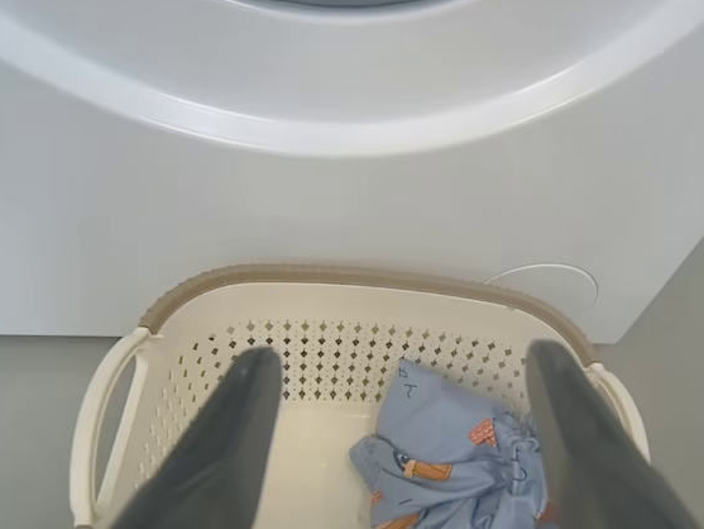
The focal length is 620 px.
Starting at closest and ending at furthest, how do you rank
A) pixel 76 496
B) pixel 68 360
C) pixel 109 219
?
pixel 76 496
pixel 109 219
pixel 68 360

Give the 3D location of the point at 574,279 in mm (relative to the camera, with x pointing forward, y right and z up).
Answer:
(467, 174, -12)

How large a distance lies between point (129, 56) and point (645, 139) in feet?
0.96

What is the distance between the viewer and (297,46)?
0.32 metres

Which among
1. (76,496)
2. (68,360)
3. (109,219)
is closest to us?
(76,496)

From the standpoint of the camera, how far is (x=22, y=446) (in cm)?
45.4

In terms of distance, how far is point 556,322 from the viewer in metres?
0.40

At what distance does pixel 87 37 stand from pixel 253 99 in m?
0.08

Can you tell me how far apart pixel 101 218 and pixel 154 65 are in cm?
11.1

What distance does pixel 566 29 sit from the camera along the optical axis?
315 millimetres

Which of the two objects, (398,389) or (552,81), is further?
(398,389)

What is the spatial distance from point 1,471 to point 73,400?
0.206 feet

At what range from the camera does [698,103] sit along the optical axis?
1.109 ft

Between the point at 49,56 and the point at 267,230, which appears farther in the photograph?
the point at 267,230

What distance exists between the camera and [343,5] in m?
0.31

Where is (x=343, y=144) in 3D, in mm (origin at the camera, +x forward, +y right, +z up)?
(358, -4, 69)

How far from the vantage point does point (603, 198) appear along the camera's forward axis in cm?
39.6

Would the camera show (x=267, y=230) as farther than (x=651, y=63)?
Yes

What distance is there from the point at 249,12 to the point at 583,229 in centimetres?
26.1

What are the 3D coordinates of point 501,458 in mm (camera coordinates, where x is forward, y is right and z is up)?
(380, 93, -122)

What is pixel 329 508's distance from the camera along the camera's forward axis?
451 mm

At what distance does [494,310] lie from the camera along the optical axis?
420 millimetres

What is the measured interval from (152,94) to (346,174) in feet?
0.37
